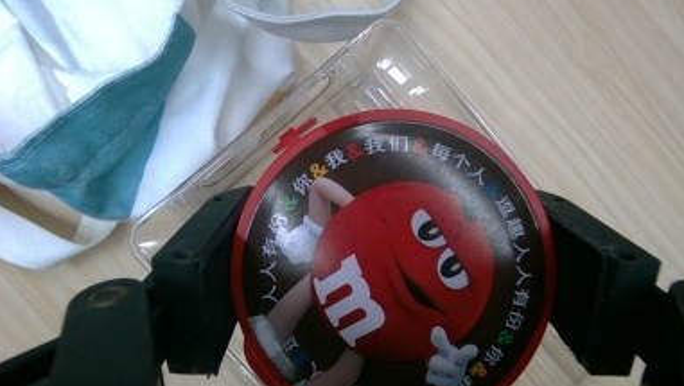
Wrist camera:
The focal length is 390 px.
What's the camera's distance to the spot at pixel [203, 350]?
around 6.9 centimeters
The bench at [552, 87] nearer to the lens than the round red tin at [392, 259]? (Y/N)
N
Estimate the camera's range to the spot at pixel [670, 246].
around 27.0 centimeters
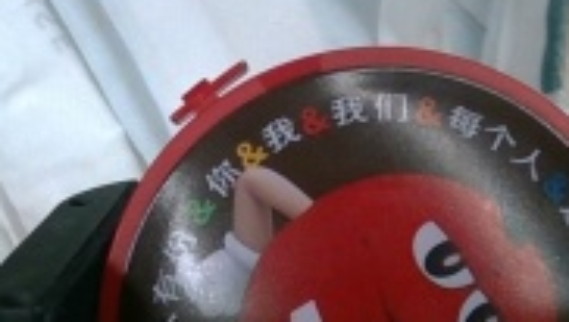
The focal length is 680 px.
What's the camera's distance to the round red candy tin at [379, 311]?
around 7.3 centimeters
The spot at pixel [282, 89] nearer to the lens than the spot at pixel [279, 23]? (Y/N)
Y
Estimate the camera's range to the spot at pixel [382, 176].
around 7.4 centimeters
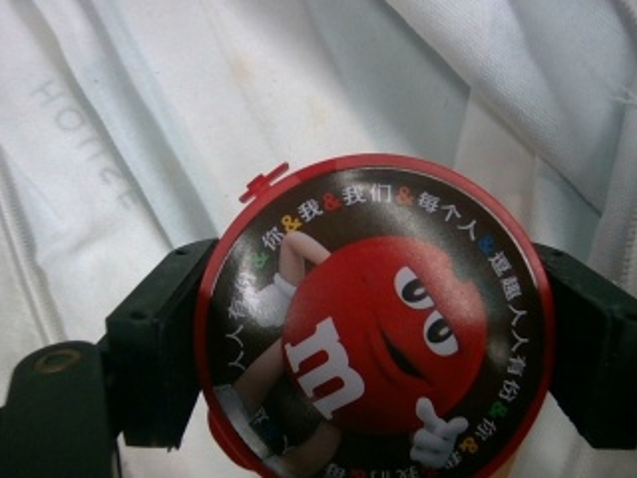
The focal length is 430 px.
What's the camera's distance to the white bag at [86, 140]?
around 15.1 centimeters
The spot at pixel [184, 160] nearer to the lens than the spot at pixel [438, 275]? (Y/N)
N
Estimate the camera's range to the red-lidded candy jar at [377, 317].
around 6.5 centimeters
